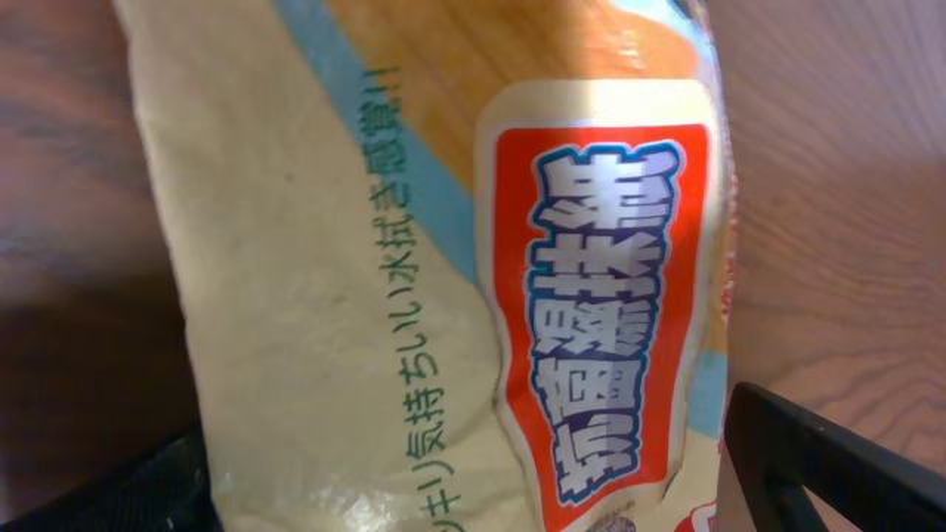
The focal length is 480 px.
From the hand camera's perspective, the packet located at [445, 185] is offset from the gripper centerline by 5.1 cm up.
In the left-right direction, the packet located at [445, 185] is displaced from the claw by 0.4 cm left.
